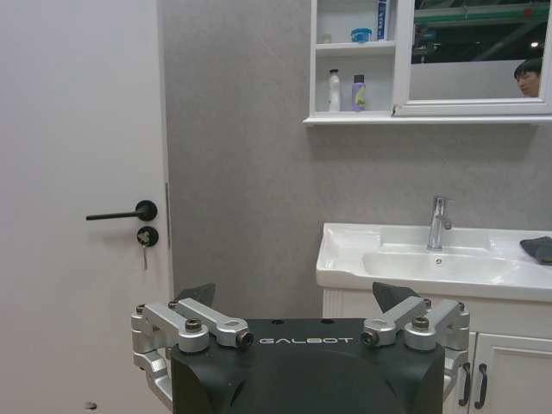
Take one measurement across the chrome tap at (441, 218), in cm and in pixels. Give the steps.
Real size ≈ 17.5 cm
Endpoints: (438, 250), (444, 197)
Size in the image = √((444 - 438)² + (250 - 197)²) = 53 px
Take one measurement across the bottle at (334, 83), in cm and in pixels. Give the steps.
Real size ≈ 13.9 cm
Endpoints: (334, 69), (334, 110)
Size in the image = 110 - 69 = 41 px
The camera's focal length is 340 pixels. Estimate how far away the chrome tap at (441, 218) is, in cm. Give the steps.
Distance from the camera = focal length · real size / size in the image = 340 · 17.5 / 53 = 112.3 cm
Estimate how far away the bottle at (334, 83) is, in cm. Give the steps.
Distance from the camera = focal length · real size / size in the image = 340 · 13.9 / 41 = 115.3 cm
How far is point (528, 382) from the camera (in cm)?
75.3
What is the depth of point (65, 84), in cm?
67.2
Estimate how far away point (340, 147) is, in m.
1.162
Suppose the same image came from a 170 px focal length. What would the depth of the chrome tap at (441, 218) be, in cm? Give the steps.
Distance from the camera = focal length · real size / size in the image = 170 · 17.5 / 53 = 56.1 cm
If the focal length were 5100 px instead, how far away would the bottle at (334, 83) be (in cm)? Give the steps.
Distance from the camera = focal length · real size / size in the image = 5100 · 13.9 / 41 = 1729.0 cm
